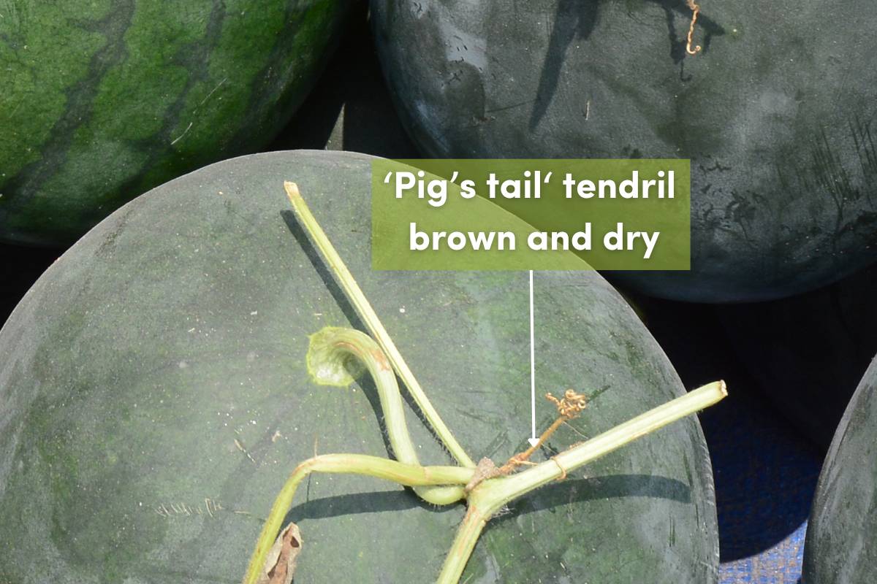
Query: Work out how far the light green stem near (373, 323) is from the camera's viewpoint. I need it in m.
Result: 0.521 m
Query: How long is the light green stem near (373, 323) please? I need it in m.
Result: 0.100 m
